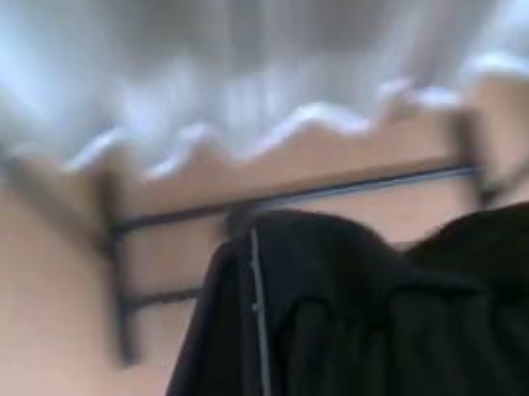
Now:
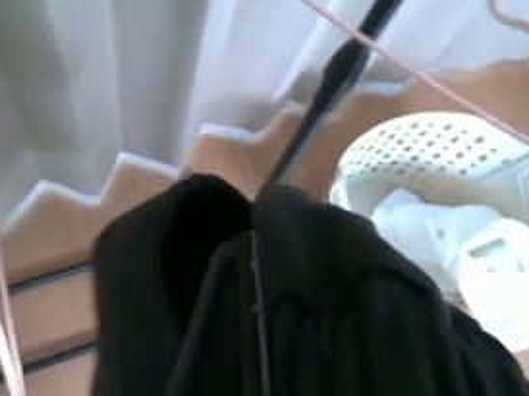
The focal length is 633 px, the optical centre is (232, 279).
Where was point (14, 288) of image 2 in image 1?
[268, 203]
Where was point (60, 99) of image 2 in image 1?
out of view
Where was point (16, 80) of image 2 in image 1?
out of view
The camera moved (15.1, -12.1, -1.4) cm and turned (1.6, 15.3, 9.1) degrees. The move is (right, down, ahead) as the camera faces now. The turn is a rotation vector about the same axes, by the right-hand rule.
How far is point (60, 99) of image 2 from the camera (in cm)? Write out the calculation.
Same point in image 1: out of view, so can't triangulate
Depth by eye ≈ 94.3 cm
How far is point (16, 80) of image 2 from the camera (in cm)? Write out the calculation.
Same point in image 1: out of view, so can't triangulate
Depth by eye ≈ 91.5 cm
